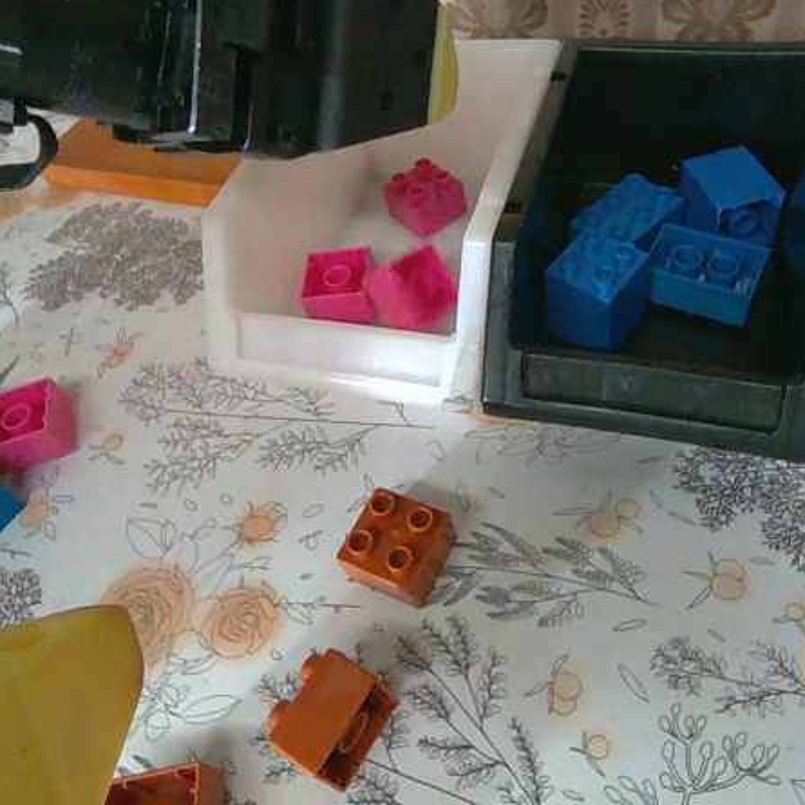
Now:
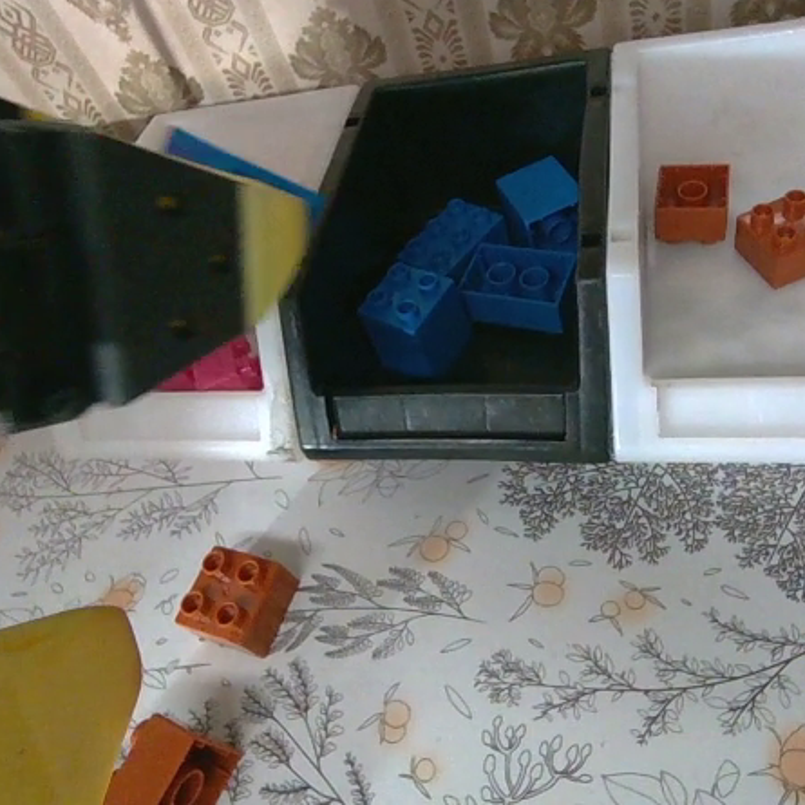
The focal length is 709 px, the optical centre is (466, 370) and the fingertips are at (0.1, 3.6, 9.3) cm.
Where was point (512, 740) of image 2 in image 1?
[693, 730]
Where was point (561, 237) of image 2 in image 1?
[743, 230]
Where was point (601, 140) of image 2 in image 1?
out of view
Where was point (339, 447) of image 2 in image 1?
[524, 406]
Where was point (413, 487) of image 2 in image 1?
[579, 458]
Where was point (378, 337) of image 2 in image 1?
[559, 301]
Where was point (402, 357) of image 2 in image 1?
[579, 325]
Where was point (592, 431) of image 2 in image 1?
out of view
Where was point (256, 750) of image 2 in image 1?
[413, 701]
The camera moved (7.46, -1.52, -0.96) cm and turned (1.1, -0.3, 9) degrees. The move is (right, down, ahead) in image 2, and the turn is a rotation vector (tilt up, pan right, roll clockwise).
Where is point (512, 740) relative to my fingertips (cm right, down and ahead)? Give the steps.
Same point in image 1: (693, 730)
Lens distortion: small
Corrected for the turn = (693, 730) rotated by (-1.1, 0.3, -9) degrees = (755, 707)
Disparity in x = 755 - 512 = 243 px
Pixels from centre = 755 - 466 = 289 px
Depth = (focal length * move right - pixels from centre * move ahead) / disparity = (709 * 7.46 - 289 * (-0.96)) / 243 = (5289.14 - (-277.44)) / 243 = 5566.58 / 243 = 22.9 cm
Right of the camera ~ 1.5 cm
Down from the camera ~ 12.1 cm
From the fingertips = (right, down, depth) - fingertips = (1.5, 12.1, 22.9) - (0.1, 3.6, 9.3) = (1.4, 8.5, 13.6) cm
Would the fingertips close on that exact spot? no
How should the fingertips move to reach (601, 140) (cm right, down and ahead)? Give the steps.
Same point in image 1: out of view, so can't triangulate
Depth ~ 27.5 cm
Right of the camera = (x - centre x) * depth / focal length = (601 - 466) * 27.5 / 709 = 5.2 cm
Down from the camera = (y - centre y) * depth / focal length = (140 - 370) * 27.5 / 709 = -8.9 cm
From the fingertips = (right, down, depth) - fingertips = (5.2, -8.9, 27.5) - (0.1, 3.6, 9.3) = (5.1, -12.5, 18.2) cm
Would the fingertips close on that exact spot? no
